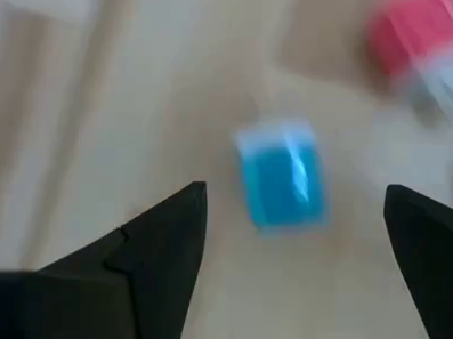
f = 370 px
Query: Filling the blank in 'the red block at pixel (422, 33) is to the ___ of the light blue block at pixel (281, 176)', which word makes it true, right or left?
Result: right
Query: After the wrist spins the camera half a turn around its viewing axis, where would the red block at pixel (422, 33) be relative to the light blue block at pixel (281, 176): left or right?
Result: left
